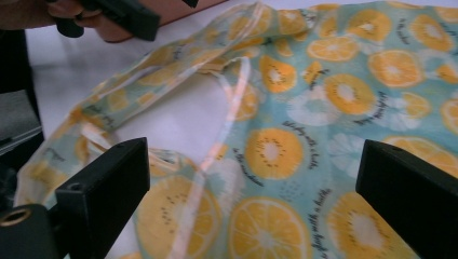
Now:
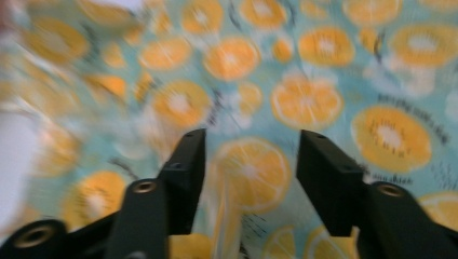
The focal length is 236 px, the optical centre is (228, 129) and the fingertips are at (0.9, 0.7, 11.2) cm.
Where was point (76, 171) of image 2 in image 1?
[257, 122]
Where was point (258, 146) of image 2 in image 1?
[427, 145]
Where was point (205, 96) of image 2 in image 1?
[370, 93]
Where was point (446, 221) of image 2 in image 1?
out of view
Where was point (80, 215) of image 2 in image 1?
[259, 154]
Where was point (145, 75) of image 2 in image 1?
[314, 63]
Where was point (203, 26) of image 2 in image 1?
[370, 35]
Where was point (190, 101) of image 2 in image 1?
[357, 94]
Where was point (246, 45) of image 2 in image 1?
[412, 61]
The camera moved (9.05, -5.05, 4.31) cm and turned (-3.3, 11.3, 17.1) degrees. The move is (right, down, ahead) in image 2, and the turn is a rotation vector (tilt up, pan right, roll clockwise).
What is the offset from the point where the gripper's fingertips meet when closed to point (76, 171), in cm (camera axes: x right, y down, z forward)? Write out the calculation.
Match in image 1: (257, 122)
Lens distortion: small
Without the rotation = (257, 122) rotated by (3.3, -11.3, -17.1) degrees = (206, 107)
Parallax in x = 206 - 76 = 130 px
Pixels from centre = 206 - 228 = -22 px
Depth = (focal length * move right - pixels from centre * move ahead) / parallax = (236 * 9.05 - (-22) * 4.31) / 130 = (2135.8 - (-94.82)) / 130 = 2230.62 / 130 = 17.2 cm
Right of the camera = (x - centre x) * depth / focal length = (76 - 228) * 17.2 / 236 = -11.1 cm
Down from the camera = (y - centre y) * depth / focal length = (171 - 129) * 17.2 / 236 = 3.1 cm
Offset = (right, down, depth) - fingertips = (-11.1, 3.1, 17.2) - (0.9, 0.7, 11.2) = (-12.0, 2.4, 6.0) cm
Is that point where the fingertips would close? no
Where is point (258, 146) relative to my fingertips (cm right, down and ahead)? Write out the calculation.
Match in image 1: (427, 145)
Lens distortion: small
Without the rotation = (427, 145) rotated by (3.3, -11.3, -17.1) degrees = (354, 85)
Parallax in x = 354 - 258 = 96 px
Pixels from centre = 354 - 228 = 126 px
Depth = (focal length * move right - pixels from centre * move ahead) / parallax = (236 * 9.05 - 126 * 4.31) / 96 = (2135.8 - 543.06) / 96 = 1592.74 / 96 = 16.6 cm
Right of the camera = (x - centre x) * depth / focal length = (258 - 228) * 16.6 / 236 = 2.1 cm
Down from the camera = (y - centre y) * depth / focal length = (146 - 129) * 16.6 / 236 = 1.2 cm
Offset = (right, down, depth) - fingertips = (2.1, 1.2, 16.6) - (0.9, 0.7, 11.2) = (1.2, 0.5, 5.4) cm
Is that point where the fingertips would close? no
